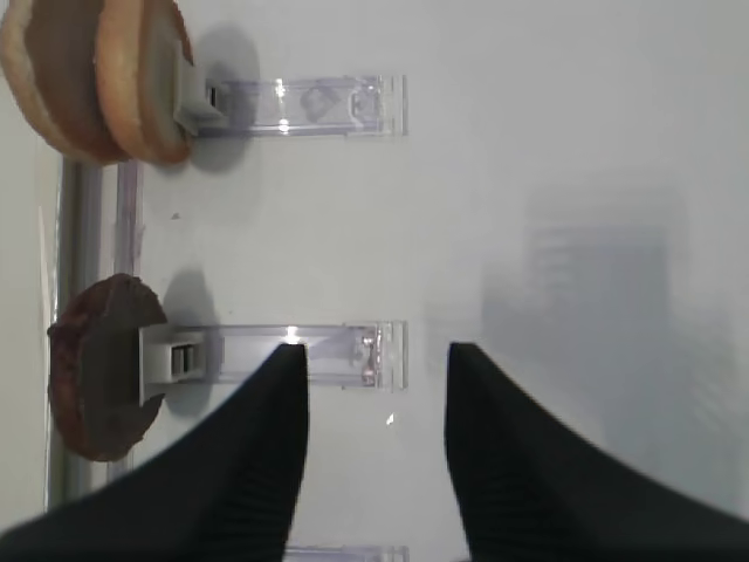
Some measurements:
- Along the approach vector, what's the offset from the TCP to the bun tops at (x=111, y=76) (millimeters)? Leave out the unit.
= 169
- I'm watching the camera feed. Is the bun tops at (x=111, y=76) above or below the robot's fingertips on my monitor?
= above
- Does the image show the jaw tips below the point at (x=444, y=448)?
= no
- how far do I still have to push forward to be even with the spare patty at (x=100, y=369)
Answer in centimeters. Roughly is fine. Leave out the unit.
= 13
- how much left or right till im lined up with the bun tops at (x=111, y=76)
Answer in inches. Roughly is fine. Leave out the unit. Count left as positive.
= 5
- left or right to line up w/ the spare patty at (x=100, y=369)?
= left
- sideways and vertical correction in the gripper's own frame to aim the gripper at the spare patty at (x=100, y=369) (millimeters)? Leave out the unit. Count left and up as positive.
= (128, -77)
